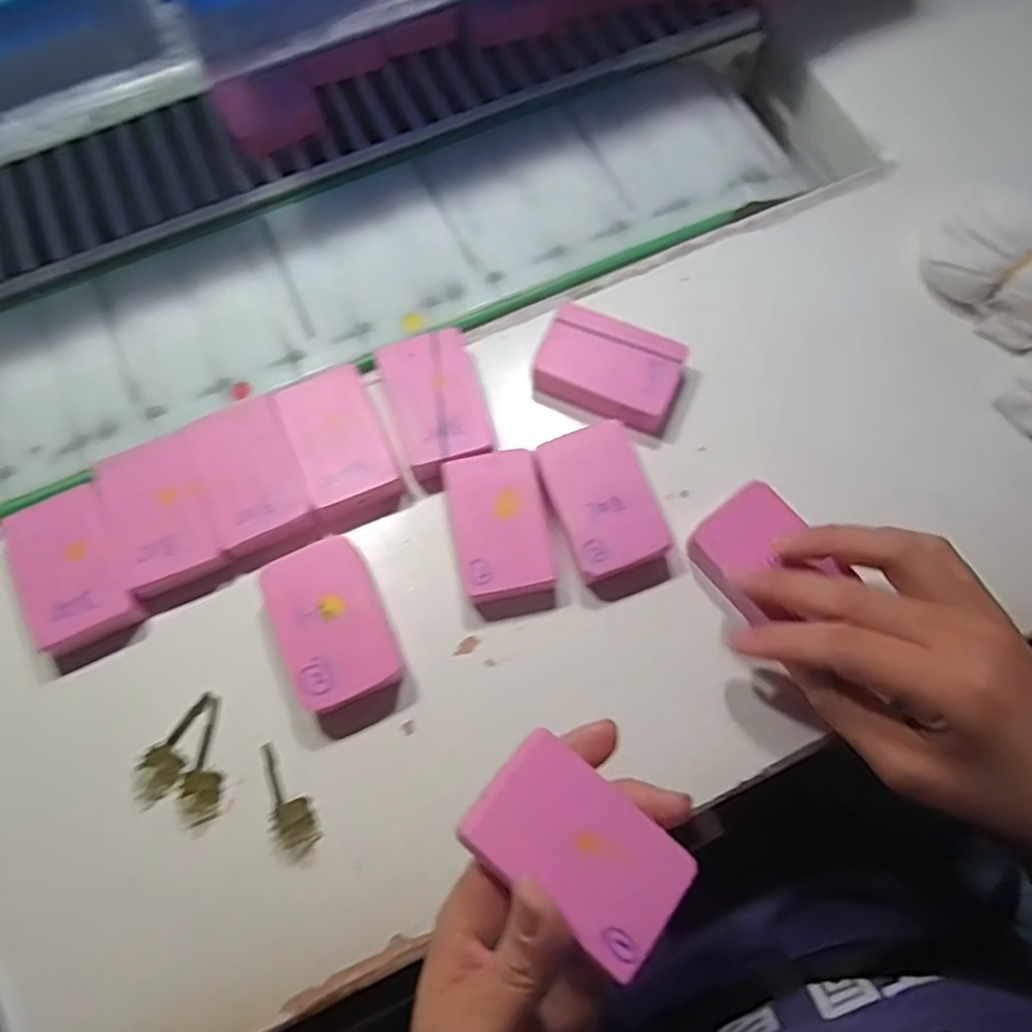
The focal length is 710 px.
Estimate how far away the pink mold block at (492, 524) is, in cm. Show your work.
Edges: (486, 453), (514, 616)
Real size ≈ 7.9 cm
Size in the image = √((514 − 486)² + (616 − 453)²) = 165 px
Distance = focal length × real size ÷ size in the image = 710 × 7.9 ÷ 165 = 34.0 cm
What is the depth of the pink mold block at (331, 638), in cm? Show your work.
Edges: (301, 548), (369, 726)
Real size ≈ 8.7 cm
Size in the image = √((369 − 301)² + (726 − 548)²) = 191 px
Distance = focal length × real size ÷ size in the image = 710 × 8.7 ÷ 191 = 32.3 cm
